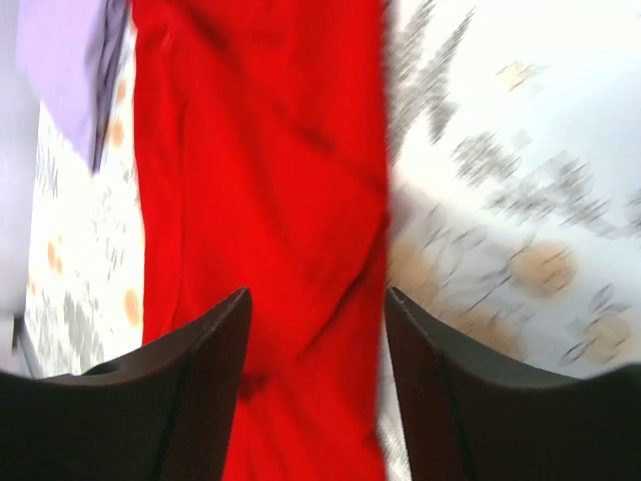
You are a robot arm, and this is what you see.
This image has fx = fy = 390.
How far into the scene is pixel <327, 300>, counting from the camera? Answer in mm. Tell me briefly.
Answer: Seen from the camera, pixel <327, 300> lies at a depth of 184 millimetres.
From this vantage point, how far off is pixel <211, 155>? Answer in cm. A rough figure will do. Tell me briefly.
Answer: From the viewpoint of this photo, pixel <211, 155> is 24 centimetres away.
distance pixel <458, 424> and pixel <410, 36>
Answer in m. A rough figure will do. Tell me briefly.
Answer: The 3D distance between pixel <458, 424> and pixel <410, 36> comes to 0.15 metres.
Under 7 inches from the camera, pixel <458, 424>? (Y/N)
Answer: Y
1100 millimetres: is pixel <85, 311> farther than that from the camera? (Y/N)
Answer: N
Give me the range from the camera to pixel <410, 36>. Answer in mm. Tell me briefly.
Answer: Pixel <410, 36> is at a depth of 157 millimetres.
